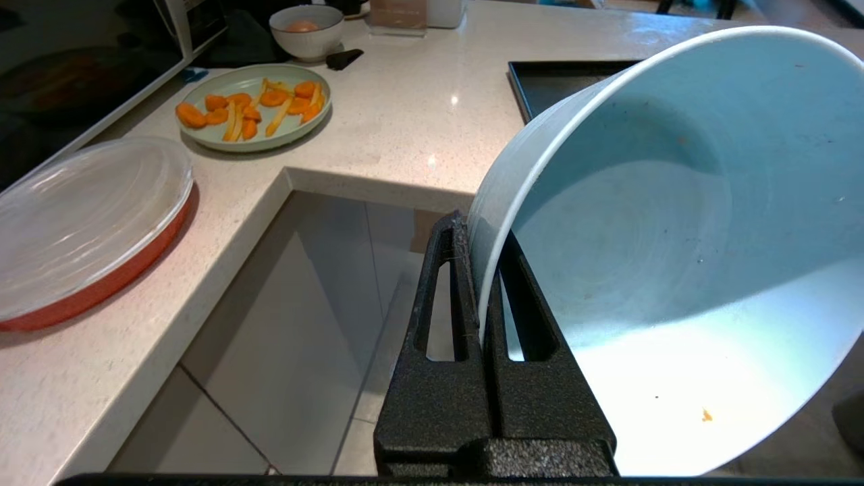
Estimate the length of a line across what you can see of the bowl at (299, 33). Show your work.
True size ≈ 10.3 cm
Edge pixels: (271, 33), (341, 33)
Size in pixels = 341 - 271 = 70 px
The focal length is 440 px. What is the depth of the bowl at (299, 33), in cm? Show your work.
Distance from the camera = focal length * true size / size in pixels = 440 * 10.3 / 70 = 64.7 cm
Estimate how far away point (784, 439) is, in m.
1.098
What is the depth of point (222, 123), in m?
0.559
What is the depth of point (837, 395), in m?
1.146
